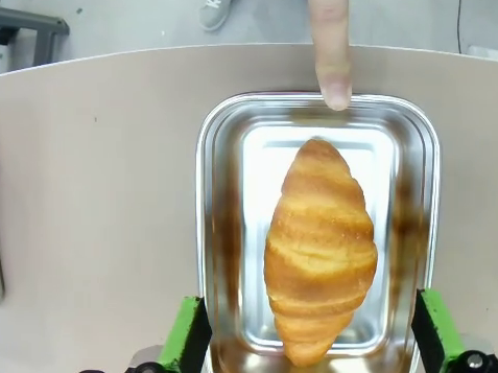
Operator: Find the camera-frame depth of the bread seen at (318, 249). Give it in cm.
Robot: 20.6 cm.
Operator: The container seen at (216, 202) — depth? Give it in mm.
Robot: 218 mm.
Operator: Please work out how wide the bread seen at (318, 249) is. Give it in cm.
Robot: 6.5 cm.
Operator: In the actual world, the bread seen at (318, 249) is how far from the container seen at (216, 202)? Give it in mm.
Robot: 66 mm.
